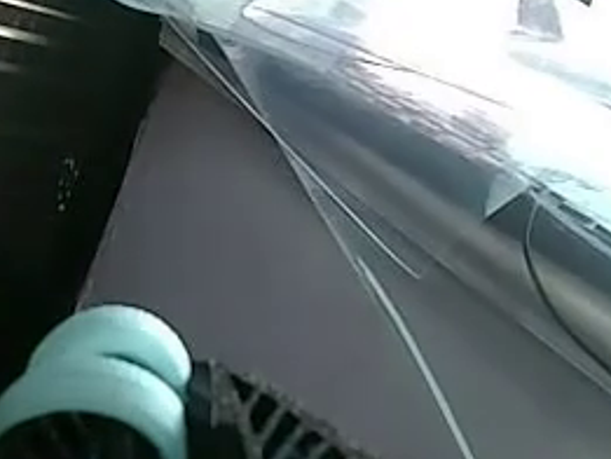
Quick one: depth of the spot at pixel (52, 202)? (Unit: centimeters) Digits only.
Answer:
76
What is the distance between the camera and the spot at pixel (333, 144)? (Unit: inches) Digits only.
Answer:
21
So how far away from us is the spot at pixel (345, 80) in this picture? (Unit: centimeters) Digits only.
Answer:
54
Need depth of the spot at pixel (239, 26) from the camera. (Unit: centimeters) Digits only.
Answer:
55
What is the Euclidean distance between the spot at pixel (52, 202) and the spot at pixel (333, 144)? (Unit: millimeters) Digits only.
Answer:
296
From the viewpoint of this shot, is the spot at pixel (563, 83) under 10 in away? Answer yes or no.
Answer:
No
